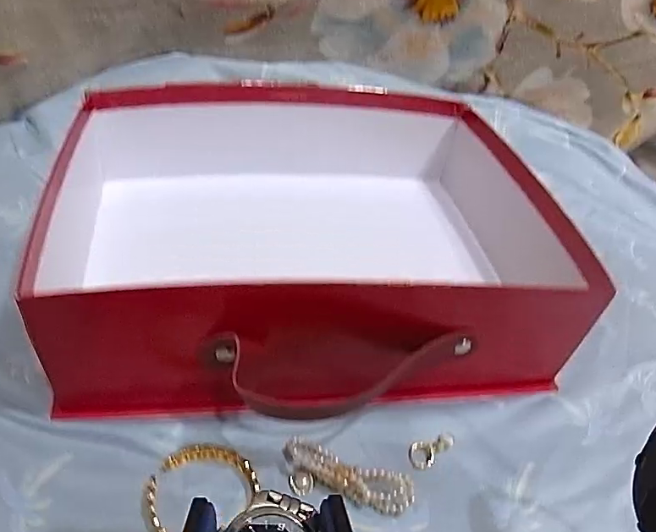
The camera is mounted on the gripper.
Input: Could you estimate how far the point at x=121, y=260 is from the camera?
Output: 35.7 cm
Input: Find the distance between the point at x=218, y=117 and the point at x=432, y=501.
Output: 33.2 cm
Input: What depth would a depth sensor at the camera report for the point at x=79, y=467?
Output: 23.3 cm
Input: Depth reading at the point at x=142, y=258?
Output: 36.0 cm
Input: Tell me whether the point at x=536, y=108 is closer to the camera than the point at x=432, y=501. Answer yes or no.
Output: no
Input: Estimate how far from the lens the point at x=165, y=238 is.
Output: 38.2 cm
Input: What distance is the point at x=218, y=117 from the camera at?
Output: 41.8 cm
